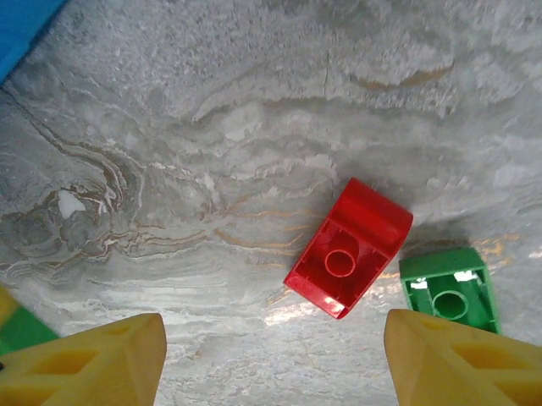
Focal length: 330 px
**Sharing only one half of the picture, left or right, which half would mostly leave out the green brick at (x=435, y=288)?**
Left

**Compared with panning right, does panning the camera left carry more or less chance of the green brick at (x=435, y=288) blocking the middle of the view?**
Less

